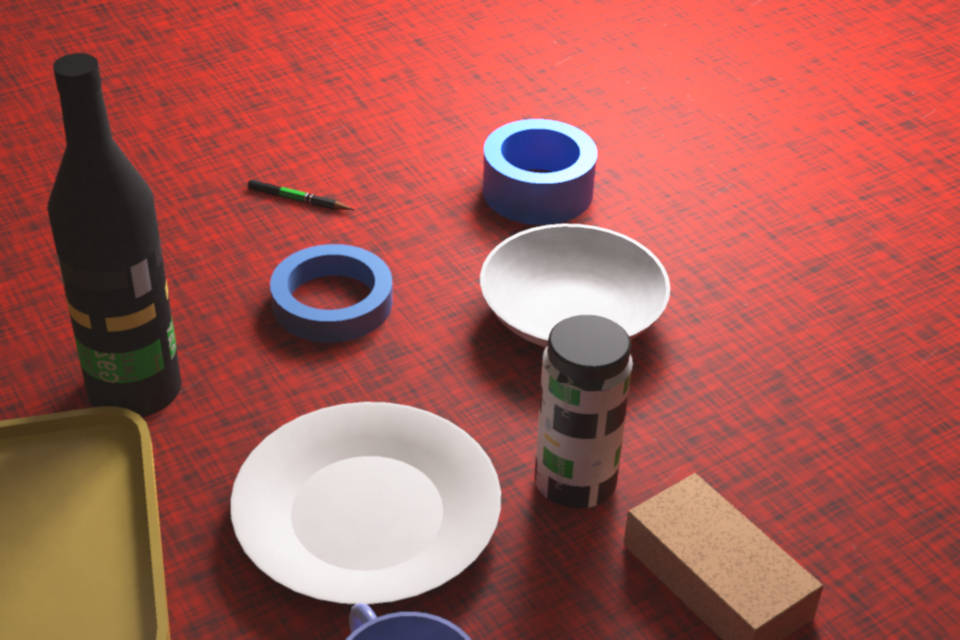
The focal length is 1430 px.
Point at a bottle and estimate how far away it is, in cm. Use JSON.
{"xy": [110, 255], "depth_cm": 103.3}
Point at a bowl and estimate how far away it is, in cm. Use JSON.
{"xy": [573, 280], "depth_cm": 127.9}
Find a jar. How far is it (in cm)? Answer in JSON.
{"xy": [582, 410], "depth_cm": 100.5}
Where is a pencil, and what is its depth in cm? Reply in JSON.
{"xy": [297, 195], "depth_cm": 136.0}
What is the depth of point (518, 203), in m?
1.34
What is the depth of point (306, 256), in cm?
126.4
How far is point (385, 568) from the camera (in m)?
1.03
